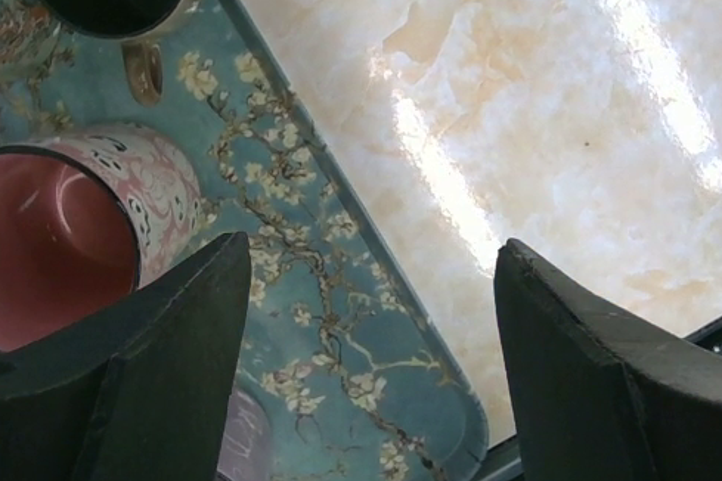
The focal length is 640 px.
Distance from the claw tips to the floral tray at column 349, row 371 is estimated at 25 cm.
The side offset from the fingertips to the glossy mauve ceramic mug at column 58, row 217 works out to 17 cm to the left.
The approach-axis offset between the TCP and the glossy mauve ceramic mug at column 58, row 217 is 13 cm.
